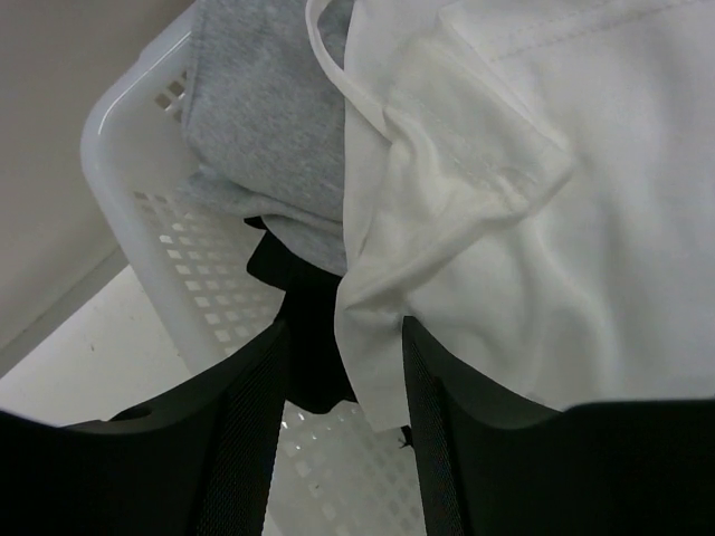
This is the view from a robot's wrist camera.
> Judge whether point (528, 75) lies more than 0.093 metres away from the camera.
Yes
